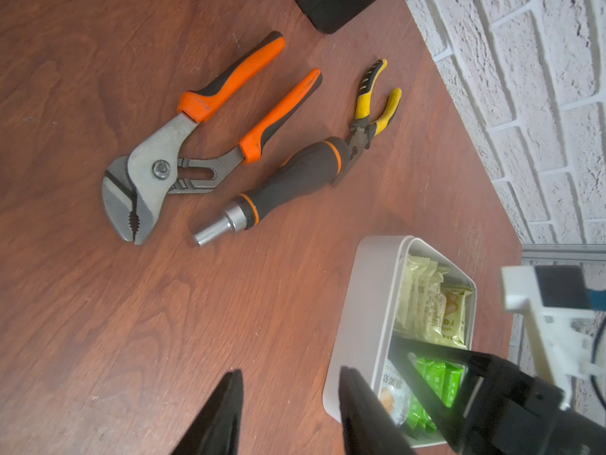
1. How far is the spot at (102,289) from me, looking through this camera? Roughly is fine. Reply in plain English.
In this image, the depth of the spot at (102,289) is roughly 15 centimetres.
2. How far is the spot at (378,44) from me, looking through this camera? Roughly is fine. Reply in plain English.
In this image, the depth of the spot at (378,44) is roughly 32 centimetres.
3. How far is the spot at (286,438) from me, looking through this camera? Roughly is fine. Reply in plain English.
In this image, the depth of the spot at (286,438) is roughly 23 centimetres.
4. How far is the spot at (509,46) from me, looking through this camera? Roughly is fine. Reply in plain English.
In this image, the depth of the spot at (509,46) is roughly 38 centimetres.
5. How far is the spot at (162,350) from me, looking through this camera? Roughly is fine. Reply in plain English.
In this image, the depth of the spot at (162,350) is roughly 17 centimetres.
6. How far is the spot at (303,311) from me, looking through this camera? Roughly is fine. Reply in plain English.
In this image, the depth of the spot at (303,311) is roughly 24 centimetres.
